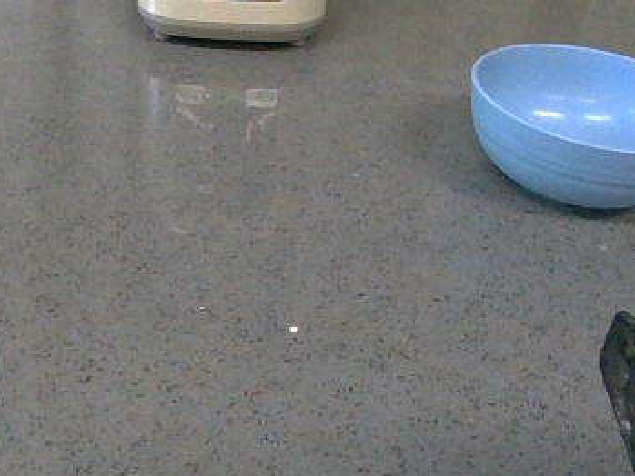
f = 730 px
> In this wrist-cam shot, is the blue bowl at 592,128 on the left or the right side of the fingers?
right
> How far away from the viewer does the blue bowl at 592,128 sit?
0.453 m
